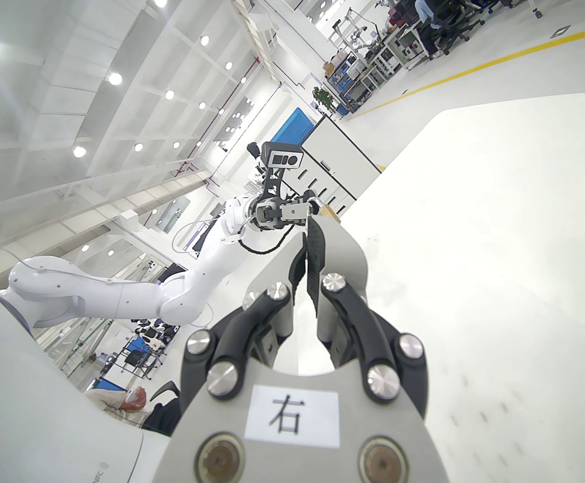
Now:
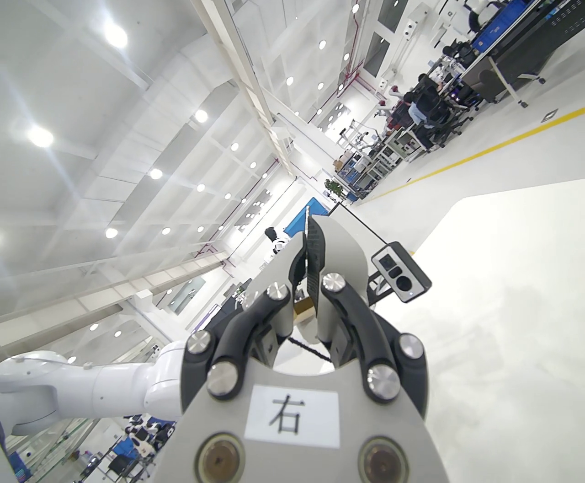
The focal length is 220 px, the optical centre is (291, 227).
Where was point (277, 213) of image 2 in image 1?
[260, 127]
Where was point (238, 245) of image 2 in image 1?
[220, 163]
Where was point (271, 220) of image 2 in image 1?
[254, 135]
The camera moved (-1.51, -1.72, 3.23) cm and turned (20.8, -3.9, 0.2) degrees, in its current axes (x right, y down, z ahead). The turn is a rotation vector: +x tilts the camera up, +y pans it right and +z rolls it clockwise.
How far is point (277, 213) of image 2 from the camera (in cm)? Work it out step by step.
Match in image 1: (260, 127)
Lens distortion: small
With the camera's turn undone = (260, 127) rotated by (-20.8, 3.9, -0.2) degrees = (277, 213)
Shift in x = 277 - 277 = 0 px, too small to triangulate
Depth ~ 699.1 cm
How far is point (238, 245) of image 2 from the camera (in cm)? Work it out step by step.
Match in image 1: (220, 163)
Lens distortion: small
With the camera's turn undone = (220, 163) rotated by (-20.8, 3.9, -0.2) degrees = (238, 245)
Shift in x = 238 - 238 = 0 px, too small to triangulate
Depth ~ 726.1 cm
